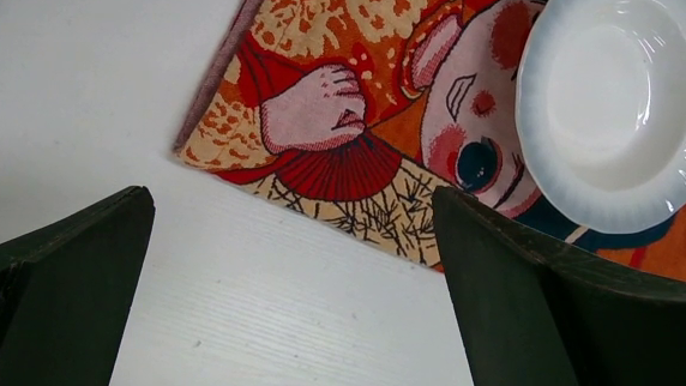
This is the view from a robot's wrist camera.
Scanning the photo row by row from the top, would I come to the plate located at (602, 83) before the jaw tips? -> Yes.
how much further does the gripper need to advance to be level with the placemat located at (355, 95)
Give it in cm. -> Looking down the gripper's axis, the fingertips are behind the placemat located at (355, 95) by 14.4 centimeters.
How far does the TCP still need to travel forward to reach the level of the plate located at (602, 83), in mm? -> Depth-wise, along the approach, the plate located at (602, 83) lies in front of the fingers by 188 millimeters.
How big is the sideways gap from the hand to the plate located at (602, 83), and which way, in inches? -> The off-center distance of the plate located at (602, 83) from the gripper centerline is 9.4 inches right.
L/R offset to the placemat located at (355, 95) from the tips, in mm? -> I need to move sideways to line up with the placemat located at (355, 95), and the move is 38 millimeters right.
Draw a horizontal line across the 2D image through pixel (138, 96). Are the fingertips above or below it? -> In the 2D image, the fingertips are below pixel (138, 96).
